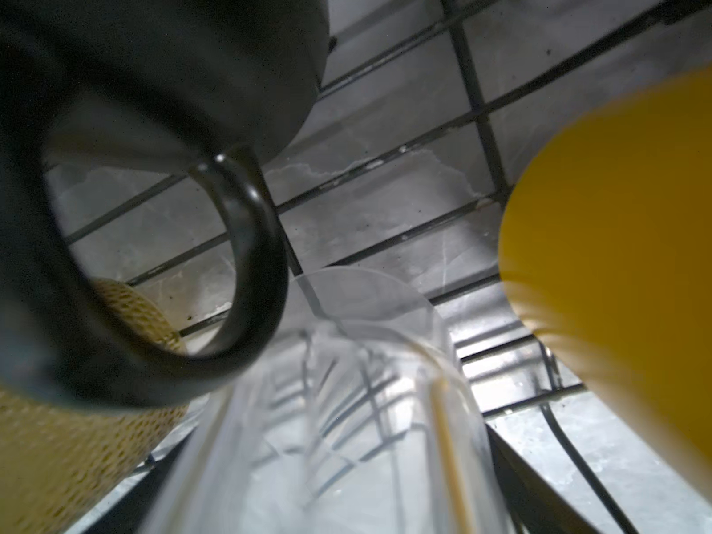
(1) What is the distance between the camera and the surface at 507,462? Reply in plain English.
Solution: The camera is separated from the surface at 507,462 by 7.5 cm.
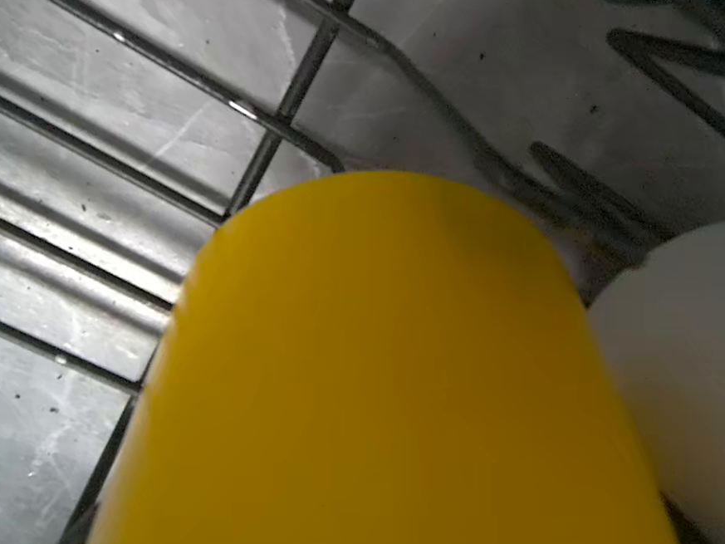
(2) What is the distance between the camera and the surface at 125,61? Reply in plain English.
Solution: The camera is separated from the surface at 125,61 by 13.5 cm.
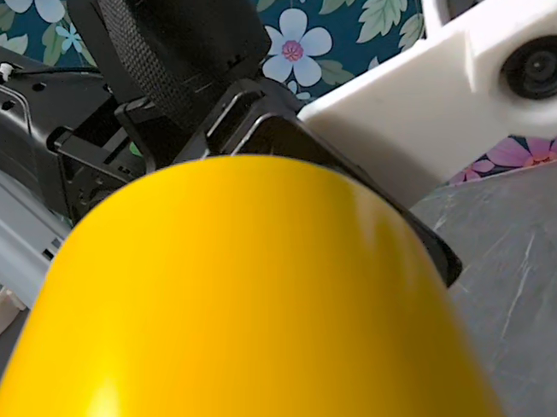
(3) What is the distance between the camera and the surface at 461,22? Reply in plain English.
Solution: The camera is separated from the surface at 461,22 by 15.6 cm.
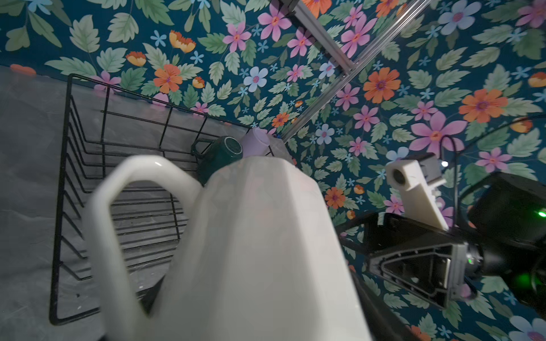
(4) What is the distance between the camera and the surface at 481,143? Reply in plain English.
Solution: The camera is separated from the surface at 481,143 by 53.6 cm.
